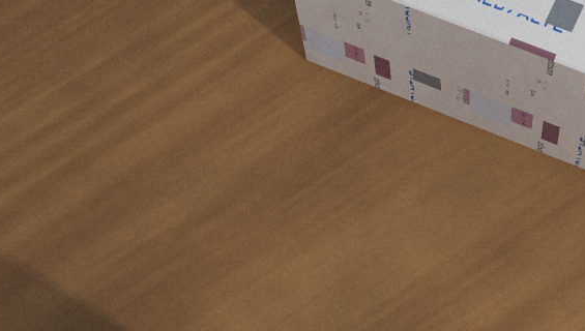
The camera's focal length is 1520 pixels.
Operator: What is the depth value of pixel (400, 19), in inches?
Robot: 19.1
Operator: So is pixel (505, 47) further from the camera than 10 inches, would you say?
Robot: yes
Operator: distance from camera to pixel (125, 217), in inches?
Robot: 21.1
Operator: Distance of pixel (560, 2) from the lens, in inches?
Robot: 18.5
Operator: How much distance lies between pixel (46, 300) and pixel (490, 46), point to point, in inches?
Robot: 6.9
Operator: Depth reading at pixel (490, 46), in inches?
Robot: 18.7
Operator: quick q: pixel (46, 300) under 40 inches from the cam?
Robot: yes
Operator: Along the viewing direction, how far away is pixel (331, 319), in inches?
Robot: 20.2
